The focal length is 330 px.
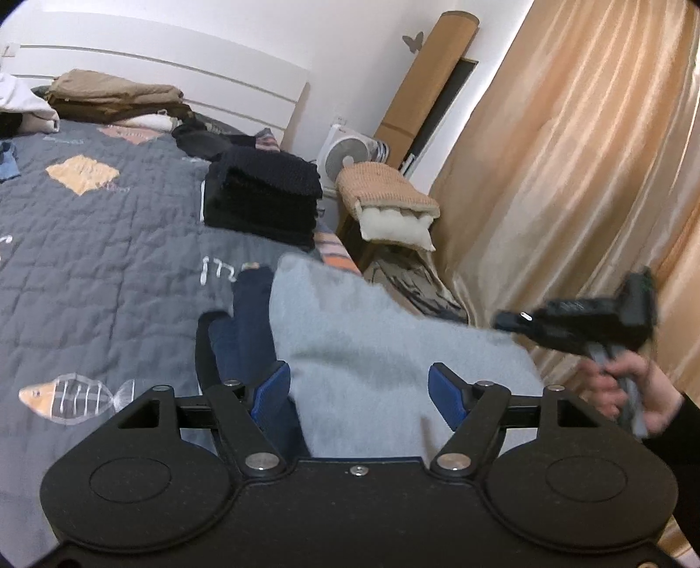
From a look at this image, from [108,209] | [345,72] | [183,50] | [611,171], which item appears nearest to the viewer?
[108,209]

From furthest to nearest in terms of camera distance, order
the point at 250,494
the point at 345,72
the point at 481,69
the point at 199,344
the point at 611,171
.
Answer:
the point at 345,72 > the point at 481,69 > the point at 611,171 > the point at 199,344 > the point at 250,494

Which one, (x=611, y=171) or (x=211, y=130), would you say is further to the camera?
(x=211, y=130)

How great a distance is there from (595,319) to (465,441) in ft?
0.798

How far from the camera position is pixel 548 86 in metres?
0.943

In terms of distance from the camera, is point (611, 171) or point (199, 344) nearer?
point (199, 344)

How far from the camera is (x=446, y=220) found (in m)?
1.367

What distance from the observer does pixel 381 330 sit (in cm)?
22.2

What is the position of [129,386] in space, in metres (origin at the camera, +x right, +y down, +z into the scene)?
(-0.225, 0.097, 0.251)

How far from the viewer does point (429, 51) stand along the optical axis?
1.457 meters

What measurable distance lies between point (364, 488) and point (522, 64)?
5.243 ft

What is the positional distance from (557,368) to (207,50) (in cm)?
192.0

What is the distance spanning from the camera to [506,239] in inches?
43.20

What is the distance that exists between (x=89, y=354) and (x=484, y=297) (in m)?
1.195

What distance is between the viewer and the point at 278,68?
1.344 m

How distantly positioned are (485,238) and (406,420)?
3.721ft

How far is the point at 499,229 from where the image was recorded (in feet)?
3.683

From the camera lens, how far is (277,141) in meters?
1.524

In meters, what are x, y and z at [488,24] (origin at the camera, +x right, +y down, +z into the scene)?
(0.702, -1.448, 1.242)

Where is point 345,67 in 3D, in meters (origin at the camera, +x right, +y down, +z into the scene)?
(-0.078, -1.232, 1.521)

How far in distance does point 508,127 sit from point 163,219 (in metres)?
1.260

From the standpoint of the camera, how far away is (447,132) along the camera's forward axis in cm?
144.4

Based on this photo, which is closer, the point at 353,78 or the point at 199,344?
the point at 199,344
